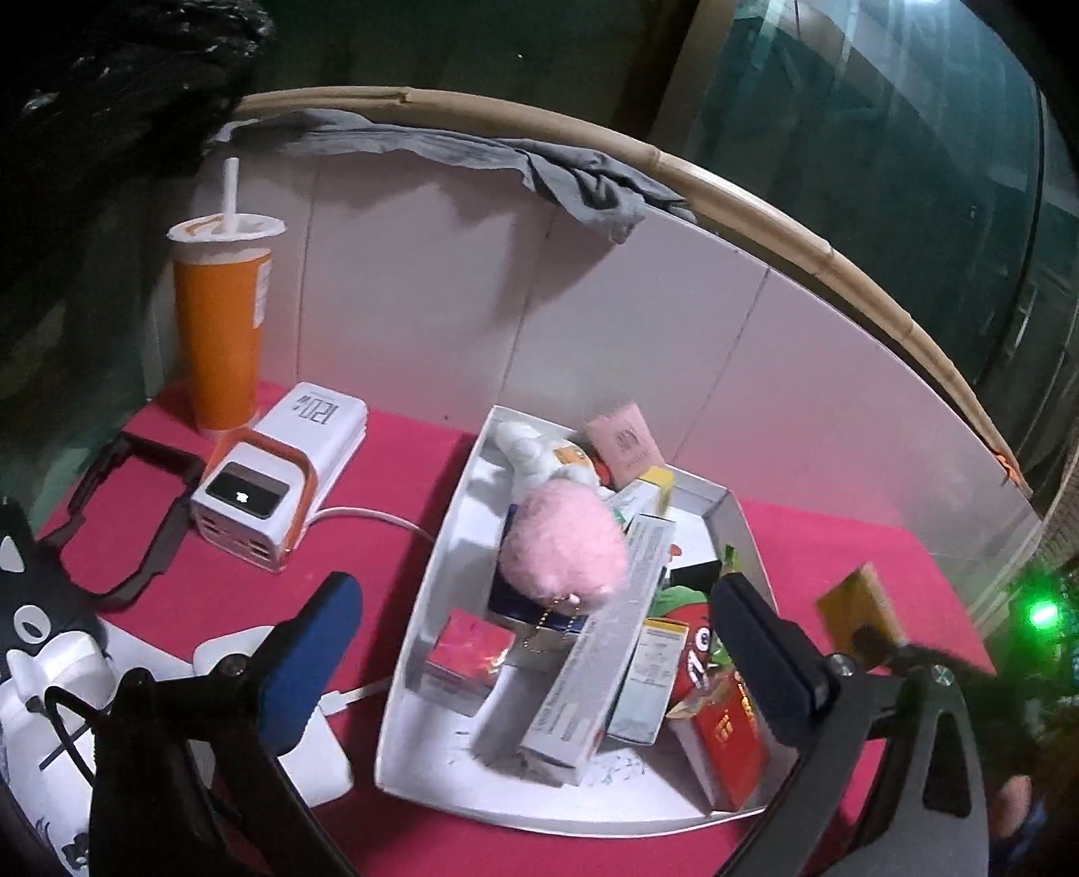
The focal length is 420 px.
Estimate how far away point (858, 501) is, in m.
0.49
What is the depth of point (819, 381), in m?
0.37
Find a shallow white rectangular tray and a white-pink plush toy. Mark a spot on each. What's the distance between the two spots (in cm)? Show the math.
Shallow white rectangular tray: pixel (440, 759), depth ~ 15.9 cm
White-pink plush toy: pixel (564, 546), depth ~ 17.9 cm
Difference across the image ~ 12.5 cm
Depth difference = 17.9 - 15.9 = 2.0 cm
Total distance = sqrt(difference across the image**2 + depth difference**2) = sqrt(12.5**2 + 2.0**2) = 12.7 cm
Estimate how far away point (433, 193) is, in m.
0.26
